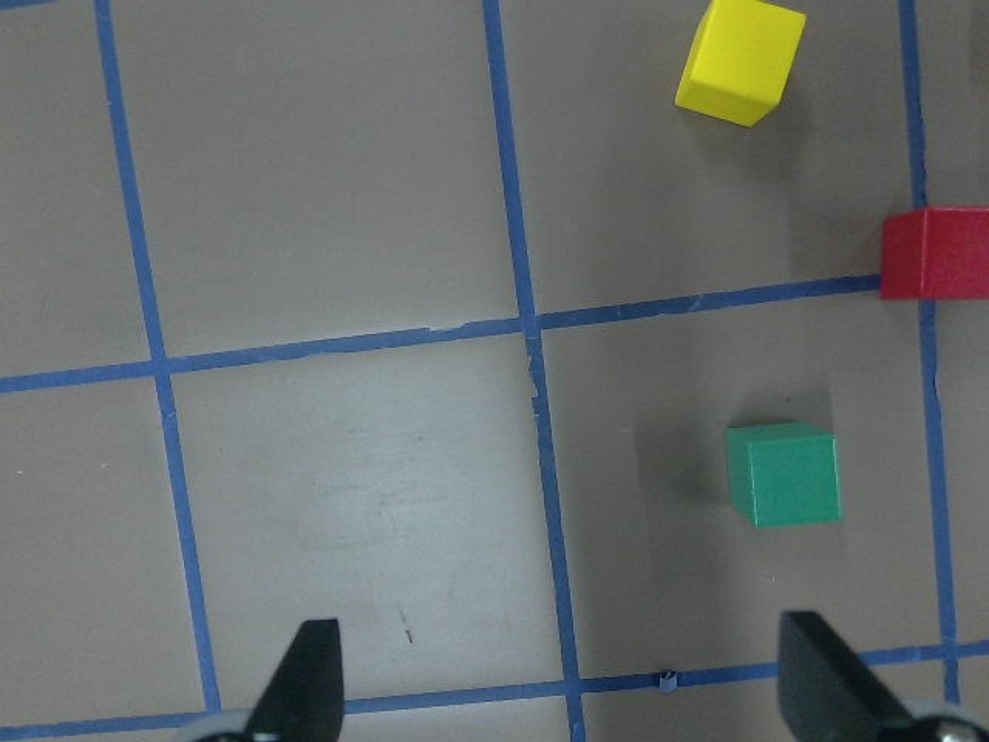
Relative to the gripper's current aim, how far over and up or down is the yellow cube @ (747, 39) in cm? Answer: Move 11.8 cm right and 20.9 cm up to align with the yellow cube @ (747, 39).
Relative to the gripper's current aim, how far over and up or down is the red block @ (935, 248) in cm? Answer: Move 22.3 cm right and 9.9 cm up to align with the red block @ (935, 248).
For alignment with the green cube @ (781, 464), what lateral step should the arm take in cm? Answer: 14.4 cm right, roughly.
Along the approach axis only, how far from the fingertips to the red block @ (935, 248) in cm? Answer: Around 24.2 cm to go.
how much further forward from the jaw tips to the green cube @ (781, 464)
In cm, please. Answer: 24.2 cm from the fingertips.
